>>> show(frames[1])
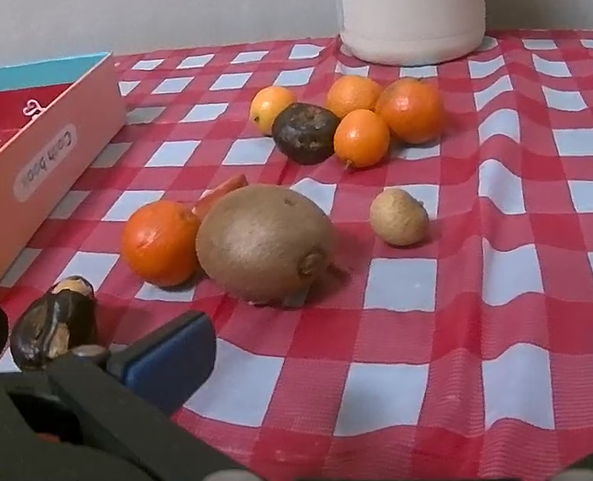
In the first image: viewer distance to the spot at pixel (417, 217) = 260 mm
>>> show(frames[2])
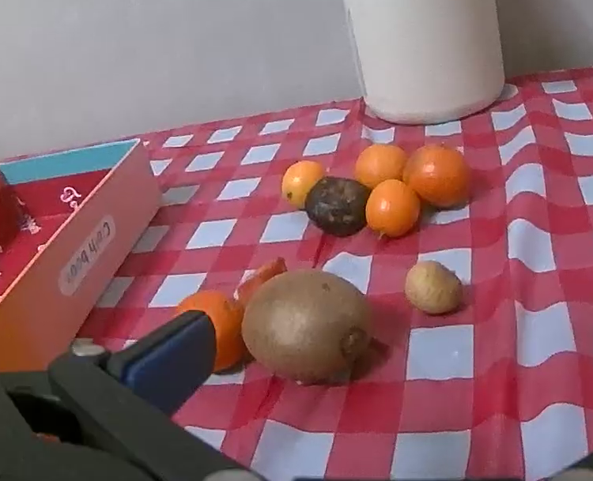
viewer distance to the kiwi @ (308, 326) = 244 mm
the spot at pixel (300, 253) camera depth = 358 mm
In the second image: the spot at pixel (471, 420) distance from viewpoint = 218 mm
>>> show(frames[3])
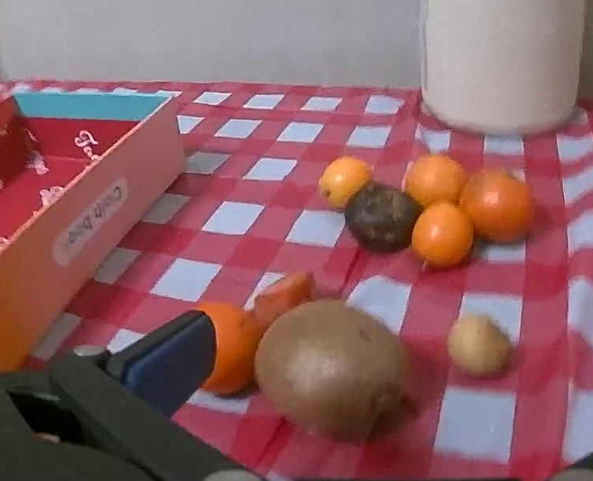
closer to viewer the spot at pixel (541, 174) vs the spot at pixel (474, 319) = the spot at pixel (474, 319)
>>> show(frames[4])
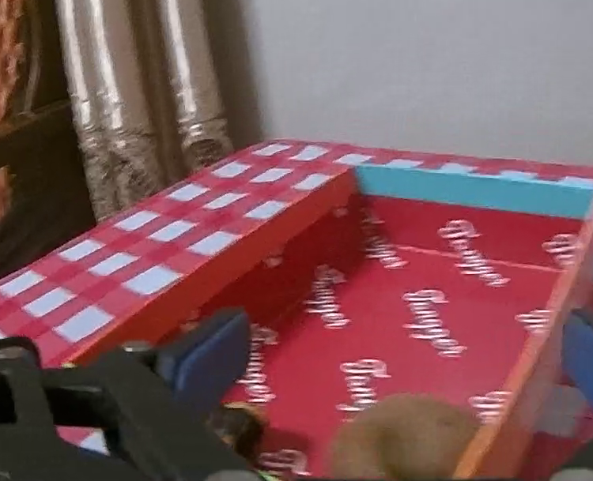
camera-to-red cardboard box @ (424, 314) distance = 318 mm
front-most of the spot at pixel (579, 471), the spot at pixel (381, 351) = the spot at pixel (579, 471)
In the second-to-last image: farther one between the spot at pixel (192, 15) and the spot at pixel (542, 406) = the spot at pixel (192, 15)
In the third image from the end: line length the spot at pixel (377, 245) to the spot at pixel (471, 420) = 143 mm
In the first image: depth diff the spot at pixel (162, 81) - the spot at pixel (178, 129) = 92 mm
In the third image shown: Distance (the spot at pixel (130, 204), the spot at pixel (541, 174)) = 268 mm
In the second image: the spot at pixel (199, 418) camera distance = 262 mm
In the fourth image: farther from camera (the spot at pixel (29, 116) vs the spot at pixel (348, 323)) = the spot at pixel (29, 116)
